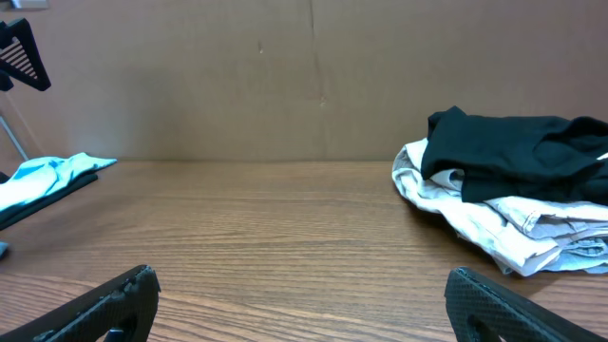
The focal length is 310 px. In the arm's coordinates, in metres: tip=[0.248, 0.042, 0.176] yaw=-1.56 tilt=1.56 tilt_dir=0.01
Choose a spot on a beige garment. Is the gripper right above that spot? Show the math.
Beige garment: at (514, 223)
Going straight down, the gripper lands: below the image
Error right in the image: about 0.207 m
Error up in the image: about 0.193 m
Image right, in the arm's axes = (cos(yaw), sin(yaw)) = (cos(-1.56), sin(-1.56)) = (0.011, -1.000)
Image up, in the arm's axes = (-sin(yaw), cos(yaw)) = (1.000, 0.011)
Move = error right * image right + error up * image up = 0.207 * (0.011, -1.000) + 0.193 * (1.000, 0.011) = (0.195, -0.205) m
New position = tip + move = (0.248, 0.042) + (0.195, -0.205) = (0.443, -0.163) m
Length of the move = sqrt(0.195^2 + (-0.205)^2) = 0.283 m
Lined up (within 0.02 m)? 0.283 >= 0.02, so no
